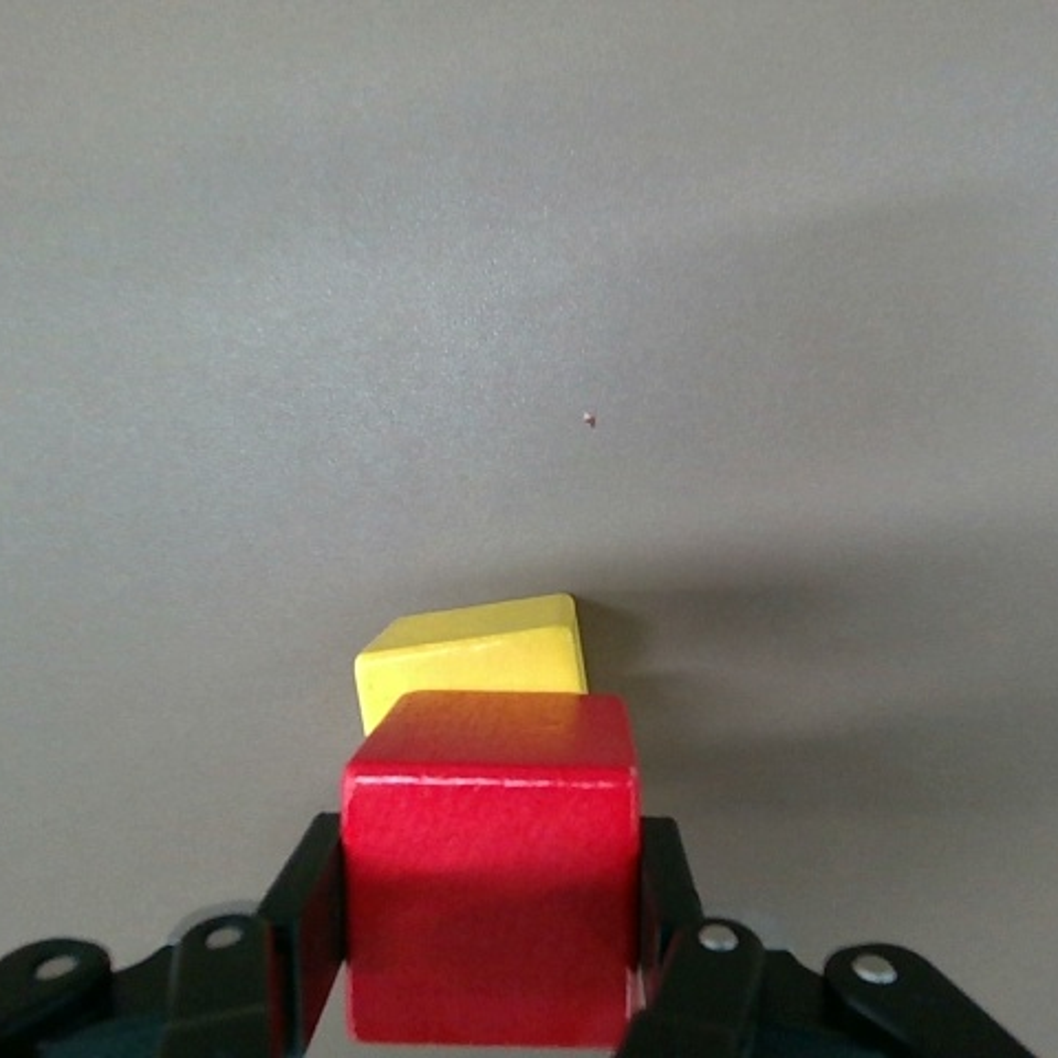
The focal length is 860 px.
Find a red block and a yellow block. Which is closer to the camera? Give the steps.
Red block: at (490, 882), depth ≈ 14.3 cm
Yellow block: at (477, 655), depth ≈ 18.8 cm
Depths: 14.3 < 18.8
Closer: red block
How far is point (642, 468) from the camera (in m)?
0.222
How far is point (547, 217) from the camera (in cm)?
21.5
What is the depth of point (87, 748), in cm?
23.6
